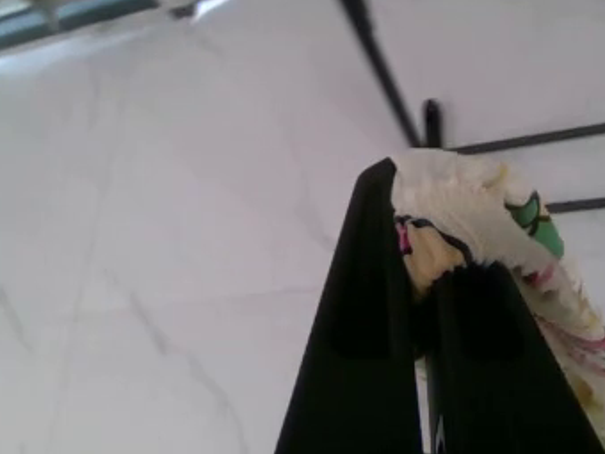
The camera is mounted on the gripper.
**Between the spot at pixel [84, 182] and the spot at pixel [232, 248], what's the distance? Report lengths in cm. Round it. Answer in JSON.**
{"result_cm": 49}

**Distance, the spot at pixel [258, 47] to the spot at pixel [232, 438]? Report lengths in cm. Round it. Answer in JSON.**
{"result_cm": 91}

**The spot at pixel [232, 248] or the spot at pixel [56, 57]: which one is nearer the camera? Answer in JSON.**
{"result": "spot at pixel [232, 248]"}

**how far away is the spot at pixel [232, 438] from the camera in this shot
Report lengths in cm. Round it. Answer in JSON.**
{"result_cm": 106}

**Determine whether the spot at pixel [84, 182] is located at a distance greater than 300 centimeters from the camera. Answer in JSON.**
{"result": false}

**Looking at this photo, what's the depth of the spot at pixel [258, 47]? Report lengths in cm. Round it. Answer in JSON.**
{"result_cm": 145}

